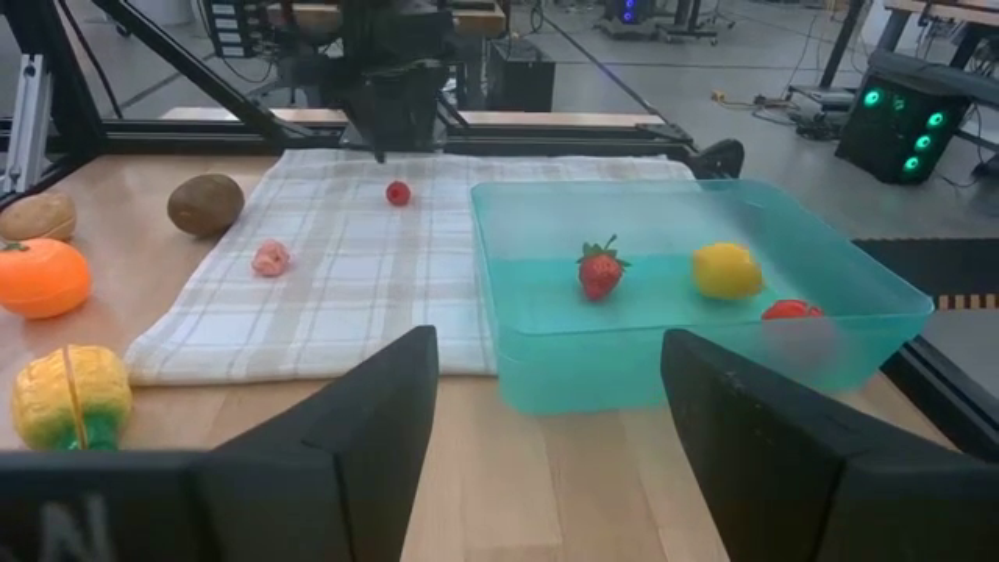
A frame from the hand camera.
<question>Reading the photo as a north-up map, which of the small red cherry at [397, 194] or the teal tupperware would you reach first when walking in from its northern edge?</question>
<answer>the small red cherry</answer>
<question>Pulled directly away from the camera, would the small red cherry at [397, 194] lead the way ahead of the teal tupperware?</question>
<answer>yes</answer>
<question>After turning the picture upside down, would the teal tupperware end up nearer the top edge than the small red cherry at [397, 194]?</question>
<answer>yes</answer>
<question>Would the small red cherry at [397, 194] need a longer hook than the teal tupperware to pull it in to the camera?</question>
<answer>yes</answer>
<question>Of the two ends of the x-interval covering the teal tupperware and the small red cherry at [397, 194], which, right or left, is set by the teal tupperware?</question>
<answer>right</answer>
